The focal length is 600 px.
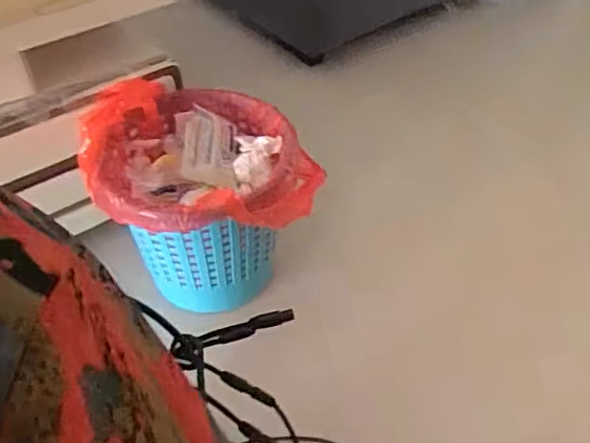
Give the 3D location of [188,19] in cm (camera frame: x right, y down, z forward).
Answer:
(-29.2, -55.4, 163.7)

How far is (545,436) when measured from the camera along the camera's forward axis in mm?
744

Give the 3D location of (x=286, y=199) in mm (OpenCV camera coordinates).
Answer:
(-11, -31, 811)

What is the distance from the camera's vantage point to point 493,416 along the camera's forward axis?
76.5 centimetres

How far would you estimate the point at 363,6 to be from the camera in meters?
1.467

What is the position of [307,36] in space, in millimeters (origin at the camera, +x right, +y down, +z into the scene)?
(33, -485, 1557)

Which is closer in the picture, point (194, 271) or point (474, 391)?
point (474, 391)

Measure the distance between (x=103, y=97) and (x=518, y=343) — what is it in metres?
0.672

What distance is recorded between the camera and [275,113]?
3.048 feet

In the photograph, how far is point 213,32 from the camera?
1.667 m

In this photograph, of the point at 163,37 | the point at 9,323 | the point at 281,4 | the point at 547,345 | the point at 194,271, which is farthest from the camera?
the point at 163,37

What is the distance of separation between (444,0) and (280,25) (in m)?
0.436

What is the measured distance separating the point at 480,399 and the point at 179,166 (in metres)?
0.514

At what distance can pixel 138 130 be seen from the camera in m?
0.922

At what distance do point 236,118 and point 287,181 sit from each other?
187mm

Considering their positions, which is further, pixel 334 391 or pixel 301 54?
pixel 301 54

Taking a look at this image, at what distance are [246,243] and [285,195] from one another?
10.4 centimetres

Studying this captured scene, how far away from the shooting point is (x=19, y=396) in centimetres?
10.6

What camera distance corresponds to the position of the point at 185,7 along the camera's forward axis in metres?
1.603

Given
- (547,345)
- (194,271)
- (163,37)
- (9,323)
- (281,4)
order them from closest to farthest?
1. (9,323)
2. (547,345)
3. (194,271)
4. (281,4)
5. (163,37)

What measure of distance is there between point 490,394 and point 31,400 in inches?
29.76

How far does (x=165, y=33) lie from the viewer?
1678 millimetres
